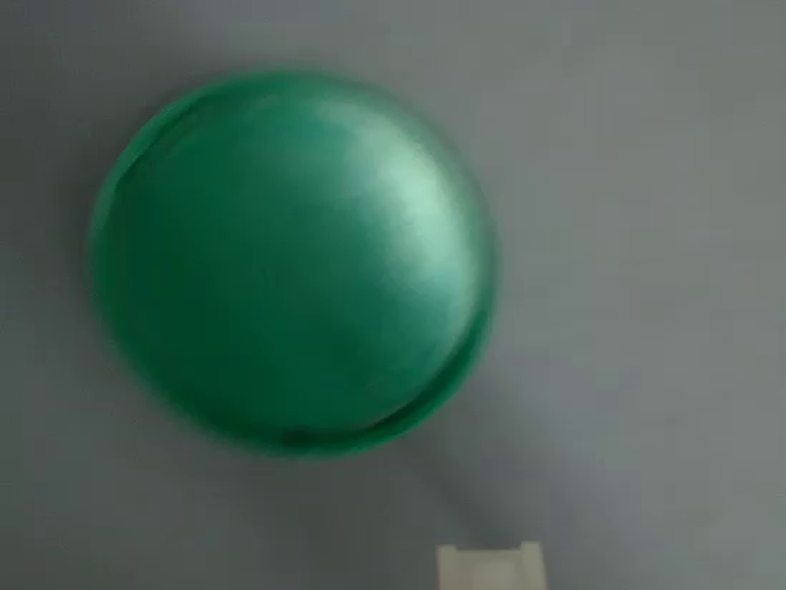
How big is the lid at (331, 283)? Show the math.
True span ≈ 8.8 cm
Edges: (128, 148), (464, 372)
Apparent span = √((464 − 128)² + (372 − 148)²) = 404 px
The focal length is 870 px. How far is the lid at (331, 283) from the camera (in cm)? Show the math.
Depth = focal length × true span / apparent span = 870 × 8.8 / 404 = 19.0 cm
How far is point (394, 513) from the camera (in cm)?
21.7
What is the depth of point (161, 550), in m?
0.216
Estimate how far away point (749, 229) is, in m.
0.204
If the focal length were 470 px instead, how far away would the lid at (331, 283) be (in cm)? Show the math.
Depth = focal length × true span / apparent span = 470 × 8.8 / 404 = 10.2 cm
